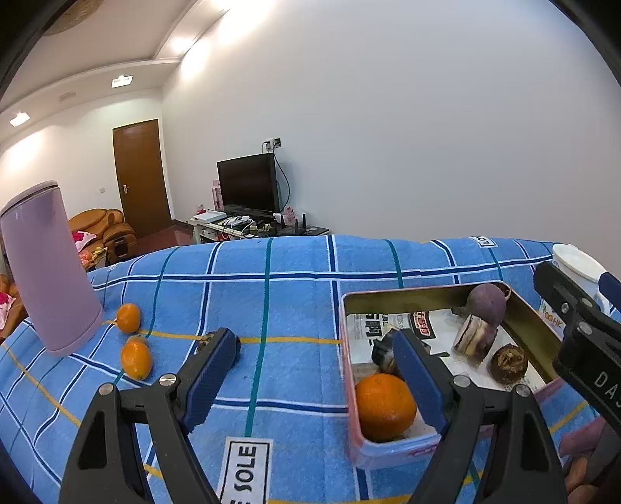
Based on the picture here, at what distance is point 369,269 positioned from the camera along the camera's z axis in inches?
10.82

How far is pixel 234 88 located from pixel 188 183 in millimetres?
1733

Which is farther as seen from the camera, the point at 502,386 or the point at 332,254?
the point at 332,254

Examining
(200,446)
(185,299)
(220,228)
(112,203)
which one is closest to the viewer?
(200,446)

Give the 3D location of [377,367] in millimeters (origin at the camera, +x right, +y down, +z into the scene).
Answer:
(57, 89, 192)

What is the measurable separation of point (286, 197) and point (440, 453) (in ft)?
5.964

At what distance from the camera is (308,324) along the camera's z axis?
0.248 metres

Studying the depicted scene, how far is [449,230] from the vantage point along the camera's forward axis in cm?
107.8

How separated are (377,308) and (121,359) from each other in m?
0.271

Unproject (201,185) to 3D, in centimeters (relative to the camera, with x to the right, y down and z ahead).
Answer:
(-142.6, -104.1, 269.6)

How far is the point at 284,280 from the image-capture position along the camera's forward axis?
276 mm

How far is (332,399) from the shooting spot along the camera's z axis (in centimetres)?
17.0

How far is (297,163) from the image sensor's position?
157.8cm

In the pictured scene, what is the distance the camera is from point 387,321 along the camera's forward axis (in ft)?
0.775

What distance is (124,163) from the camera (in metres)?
2.860

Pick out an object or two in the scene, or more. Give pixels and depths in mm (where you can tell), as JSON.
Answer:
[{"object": "pink tin", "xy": [388, 450], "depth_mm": 93}, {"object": "purple flask", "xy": [51, 268]}, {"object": "blue checked cloth", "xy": [272, 310], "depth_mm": 260}]

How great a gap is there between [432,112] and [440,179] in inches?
13.83

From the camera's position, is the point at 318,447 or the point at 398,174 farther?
the point at 398,174
